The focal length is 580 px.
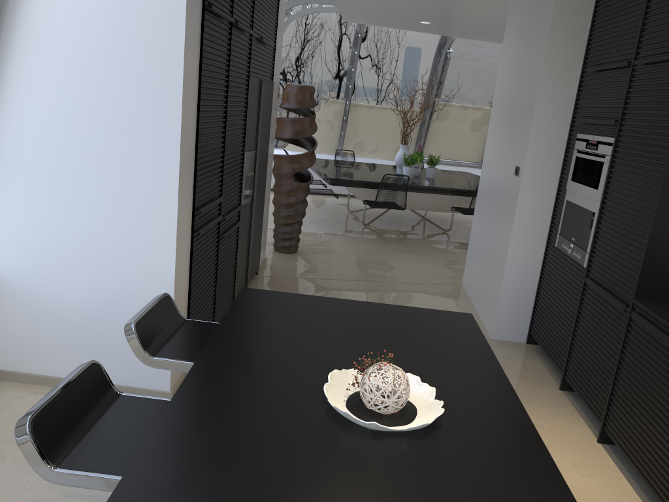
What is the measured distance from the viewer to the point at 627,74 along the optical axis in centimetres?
340

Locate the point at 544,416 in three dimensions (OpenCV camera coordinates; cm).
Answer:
(126, 99, 348)

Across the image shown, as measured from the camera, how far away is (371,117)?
429 inches

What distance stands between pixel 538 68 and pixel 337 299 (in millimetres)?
2718

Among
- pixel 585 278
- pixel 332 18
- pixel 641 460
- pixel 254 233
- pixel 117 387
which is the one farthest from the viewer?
pixel 332 18

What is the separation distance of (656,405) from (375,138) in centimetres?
891

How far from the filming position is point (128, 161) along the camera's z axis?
2879mm

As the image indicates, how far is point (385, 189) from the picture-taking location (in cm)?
762

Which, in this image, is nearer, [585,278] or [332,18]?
[585,278]

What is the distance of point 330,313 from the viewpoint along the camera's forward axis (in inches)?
91.7

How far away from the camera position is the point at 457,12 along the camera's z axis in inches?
276

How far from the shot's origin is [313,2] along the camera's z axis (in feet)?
27.3

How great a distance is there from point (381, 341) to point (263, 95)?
3199 millimetres

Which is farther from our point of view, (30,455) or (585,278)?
(585,278)

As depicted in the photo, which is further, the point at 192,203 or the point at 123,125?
the point at 192,203

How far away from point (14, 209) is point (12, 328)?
0.66 metres

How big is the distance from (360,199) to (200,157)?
495 centimetres

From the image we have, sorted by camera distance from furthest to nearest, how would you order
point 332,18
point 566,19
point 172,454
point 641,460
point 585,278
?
point 332,18 → point 566,19 → point 585,278 → point 641,460 → point 172,454

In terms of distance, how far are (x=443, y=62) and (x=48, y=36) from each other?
28.1ft

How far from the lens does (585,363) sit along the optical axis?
3532 mm

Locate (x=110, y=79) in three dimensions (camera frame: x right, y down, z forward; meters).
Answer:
(-1.08, -0.83, 2.79)

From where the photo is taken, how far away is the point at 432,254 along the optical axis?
719 centimetres

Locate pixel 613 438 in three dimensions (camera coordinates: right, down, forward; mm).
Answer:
(1486, 996, 3083)
